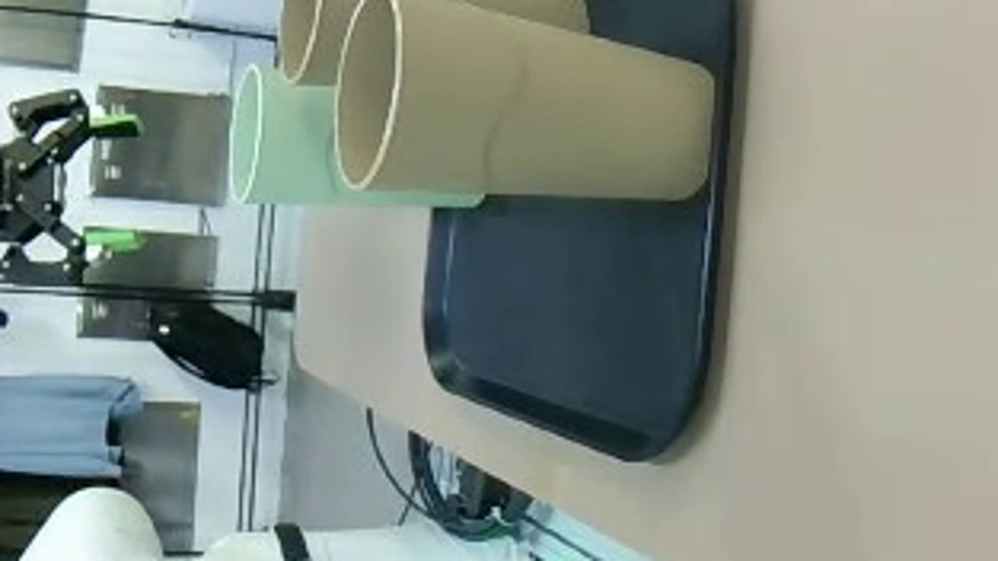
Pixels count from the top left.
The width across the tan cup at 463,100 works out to 71 mm.
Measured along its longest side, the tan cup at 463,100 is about 166 mm.
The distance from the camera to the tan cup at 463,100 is 445 mm.
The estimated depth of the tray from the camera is 635 mm.
